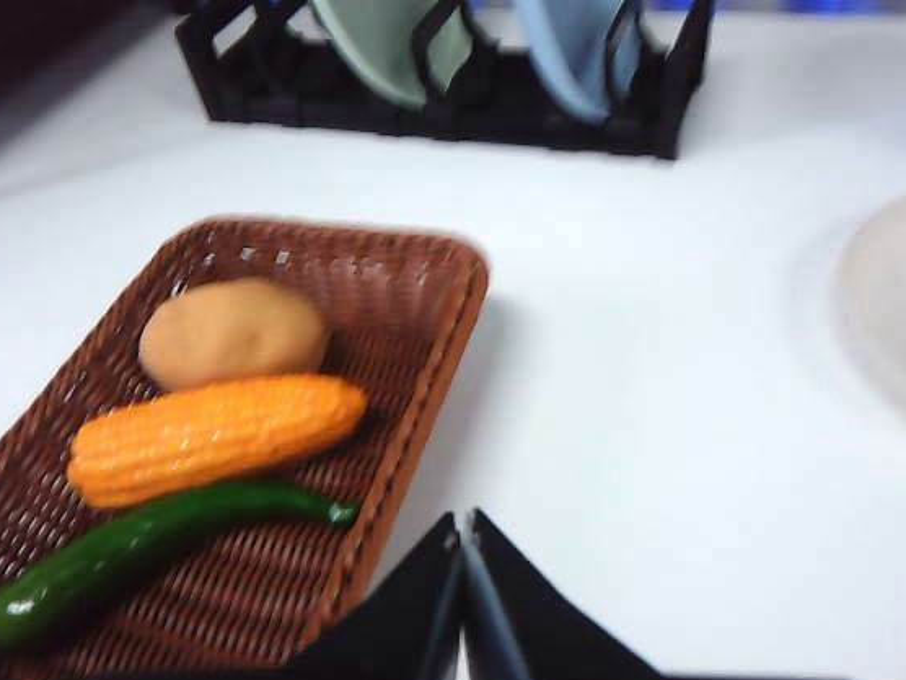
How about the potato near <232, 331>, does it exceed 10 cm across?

no

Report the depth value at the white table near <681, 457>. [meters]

Depth: 0.371 m.

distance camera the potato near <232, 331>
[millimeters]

Roughly 359 mm from the viewpoint.

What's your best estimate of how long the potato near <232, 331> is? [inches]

3.6 in or so.

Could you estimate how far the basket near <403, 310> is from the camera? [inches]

Maybe 16.7 in.

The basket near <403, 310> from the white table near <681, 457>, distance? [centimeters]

Somewhere around 17.4 cm.

